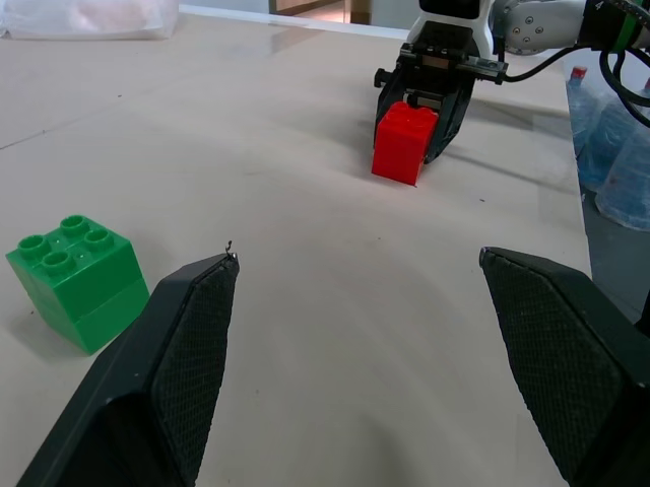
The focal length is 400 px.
Operator: Which is farther out, the surface at column 174, row 241 or the surface at column 468, row 18? Use a full sentence.
Robot: Seen from the camera, of the surface at column 174, row 241 and the surface at column 468, row 18 the further one is the surface at column 468, row 18.
Operator: camera to the surface at column 324, row 344 distance pls
(Unit: cm) Roughly is fine. Use a full sentence.
Robot: From the lens, the surface at column 324, row 344 is about 16 centimeters away.
Operator: Can you tell if the surface at column 596, row 331 is more than 3.4 centimeters away from the camera? Answer yes or no.
Robot: yes
